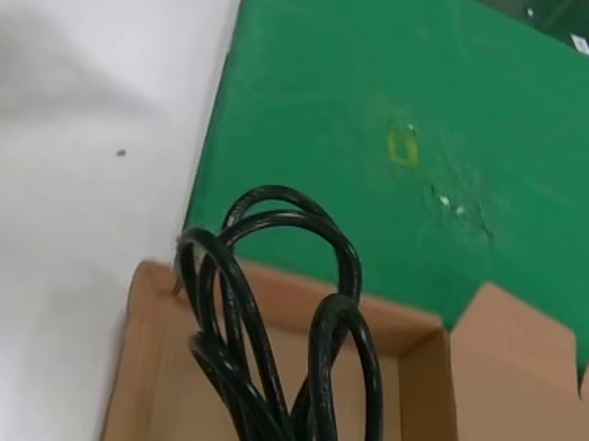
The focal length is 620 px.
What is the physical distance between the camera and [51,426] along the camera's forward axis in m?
0.332

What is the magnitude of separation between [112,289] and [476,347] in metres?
0.250

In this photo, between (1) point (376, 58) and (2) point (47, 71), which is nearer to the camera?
(2) point (47, 71)

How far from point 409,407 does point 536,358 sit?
121 millimetres

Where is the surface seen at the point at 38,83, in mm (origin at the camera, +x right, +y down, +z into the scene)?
(-187, -99, 450)

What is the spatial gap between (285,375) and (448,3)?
1.762 feet

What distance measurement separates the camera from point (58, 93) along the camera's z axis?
453mm

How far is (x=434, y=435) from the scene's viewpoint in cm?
38.8

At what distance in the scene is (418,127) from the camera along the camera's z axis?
23.62 inches

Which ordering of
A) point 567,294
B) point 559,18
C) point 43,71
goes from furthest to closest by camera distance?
point 559,18, point 567,294, point 43,71

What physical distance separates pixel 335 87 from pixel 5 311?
353mm

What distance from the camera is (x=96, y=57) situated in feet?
1.594

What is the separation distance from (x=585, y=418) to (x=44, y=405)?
412mm

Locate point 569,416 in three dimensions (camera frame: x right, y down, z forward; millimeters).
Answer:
(218, 156, 480)

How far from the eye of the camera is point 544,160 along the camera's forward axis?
0.662 metres

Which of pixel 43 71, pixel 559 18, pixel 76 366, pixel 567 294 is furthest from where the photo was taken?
pixel 559 18

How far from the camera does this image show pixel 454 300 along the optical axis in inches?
19.84

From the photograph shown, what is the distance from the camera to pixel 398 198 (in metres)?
0.537

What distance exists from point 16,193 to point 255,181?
17.1 centimetres

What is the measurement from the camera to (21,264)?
0.374 m

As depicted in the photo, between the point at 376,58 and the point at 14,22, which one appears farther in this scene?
the point at 376,58

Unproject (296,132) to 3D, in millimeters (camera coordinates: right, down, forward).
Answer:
(1, -74, 525)

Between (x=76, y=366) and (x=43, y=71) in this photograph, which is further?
(x=43, y=71)
